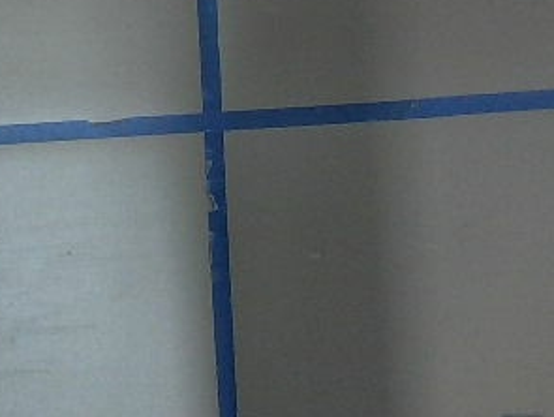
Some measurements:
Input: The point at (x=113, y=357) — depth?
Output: ~46.7 centimeters.
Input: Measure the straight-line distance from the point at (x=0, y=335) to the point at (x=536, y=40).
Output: ~31.6 centimeters.
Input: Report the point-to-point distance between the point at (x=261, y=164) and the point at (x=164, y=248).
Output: ~6.8 centimeters.
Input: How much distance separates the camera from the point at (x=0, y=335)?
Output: ~45.6 centimeters.
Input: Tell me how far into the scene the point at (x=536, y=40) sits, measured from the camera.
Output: ~45.6 centimeters.
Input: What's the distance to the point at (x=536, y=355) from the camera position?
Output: ~49.5 centimeters.
